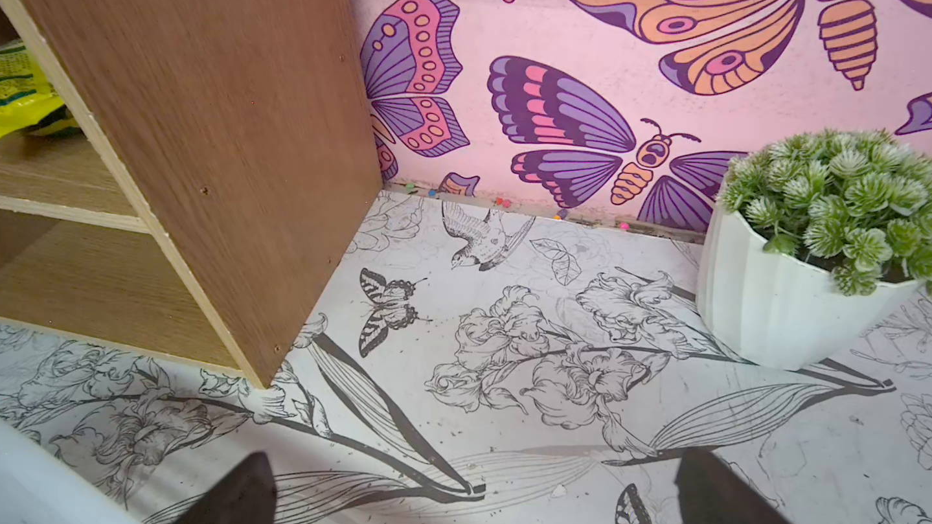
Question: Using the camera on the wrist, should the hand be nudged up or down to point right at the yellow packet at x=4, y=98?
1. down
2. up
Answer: 2

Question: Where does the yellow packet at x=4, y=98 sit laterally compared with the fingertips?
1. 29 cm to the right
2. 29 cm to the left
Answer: 2

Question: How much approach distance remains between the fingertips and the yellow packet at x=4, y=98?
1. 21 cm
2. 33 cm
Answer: 1

